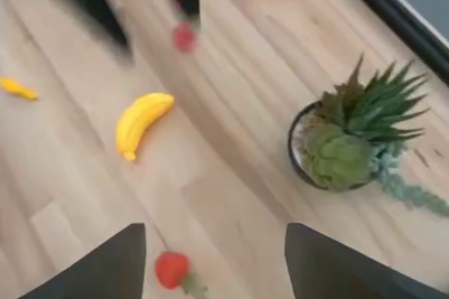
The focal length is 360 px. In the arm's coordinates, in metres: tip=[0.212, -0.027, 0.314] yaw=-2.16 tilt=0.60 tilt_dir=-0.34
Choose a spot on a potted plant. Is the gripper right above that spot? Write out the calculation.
Potted plant: at (347, 137)
Spot straight below the gripper: (242, 246)
Offset right in the image ≈ 0.109 m
Offset up in the image ≈ 0.105 m
Image right, in the arm's axes = (cos(yaw), sin(yaw)) = (cos(-2.16), sin(-2.16)) = (-0.556, -0.831)
Image up, in the arm's axes = (-sin(yaw), cos(yaw)) = (0.831, -0.556)
Move = offset right × image right + offset up × image up = 0.109 × (-0.556, -0.831) + 0.105 × (0.831, -0.556) = (0.027, -0.149) m
Goal = tip + move = (0.212, -0.027) + (0.027, -0.149) = (0.239, -0.176) m
Length of the move = √(0.027² + (-0.149)²) = 0.151 m
Lined up (within 0.02 m)? 0.151 ≥ 0.02, so no
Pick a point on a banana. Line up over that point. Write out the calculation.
Banana: at (150, 106)
Spot straight below the gripper: (242, 246)
Offset right in the image ≈ -0.108 m
Offset up in the image ≈ 0.170 m
Image right, in the arm's axes = (cos(yaw), sin(yaw)) = (cos(-2.16), sin(-2.16)) = (-0.556, -0.831)
Image up, in the arm's axes = (-sin(yaw), cos(yaw)) = (0.831, -0.556)
Move = offset right × image right + offset up × image up = -0.108 × (-0.556, -0.831) + 0.170 × (0.831, -0.556) = (0.201, -0.005) m
Goal = tip + move = (0.212, -0.027) + (0.201, -0.005) = (0.413, -0.032) m
Length of the move = √(0.201² + (-0.005)²) = 0.201 m
Lined up to begin with (within 0.02 m)? 0.201 ≥ 0.02, so no
